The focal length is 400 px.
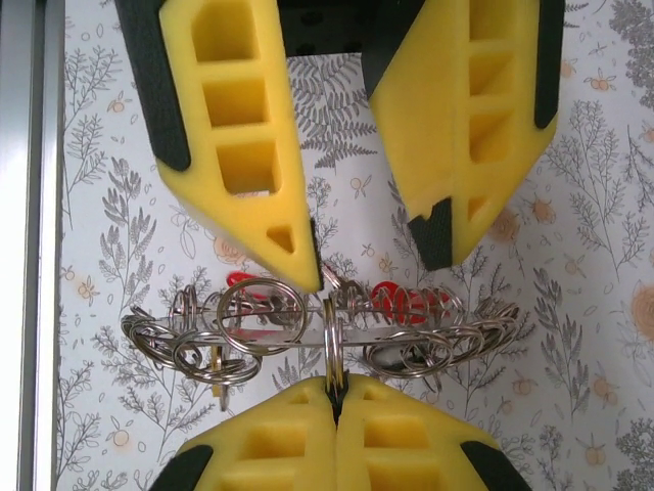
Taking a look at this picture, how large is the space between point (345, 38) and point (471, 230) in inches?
2.92

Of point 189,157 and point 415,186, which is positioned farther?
point 415,186

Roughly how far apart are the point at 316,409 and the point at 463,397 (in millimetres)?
235

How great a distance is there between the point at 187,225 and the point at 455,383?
216 millimetres

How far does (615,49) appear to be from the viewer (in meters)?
0.35

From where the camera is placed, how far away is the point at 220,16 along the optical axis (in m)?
0.07

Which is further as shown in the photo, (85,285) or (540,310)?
(540,310)

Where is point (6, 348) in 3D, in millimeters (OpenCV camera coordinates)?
(-202, 64, 247)

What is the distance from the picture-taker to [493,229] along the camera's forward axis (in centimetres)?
30.4

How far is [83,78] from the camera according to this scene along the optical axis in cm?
28.6

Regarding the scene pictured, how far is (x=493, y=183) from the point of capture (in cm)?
8.5

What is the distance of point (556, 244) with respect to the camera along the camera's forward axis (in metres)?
0.31

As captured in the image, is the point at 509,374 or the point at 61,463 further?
the point at 509,374

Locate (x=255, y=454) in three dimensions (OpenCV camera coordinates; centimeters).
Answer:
(-1.3, 3.8, 7.2)

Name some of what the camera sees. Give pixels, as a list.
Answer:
- keyring (308, 329)
- small split ring (334, 343)

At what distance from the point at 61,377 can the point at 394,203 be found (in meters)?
0.25

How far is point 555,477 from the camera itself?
273 millimetres

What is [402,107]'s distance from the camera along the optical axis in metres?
0.10
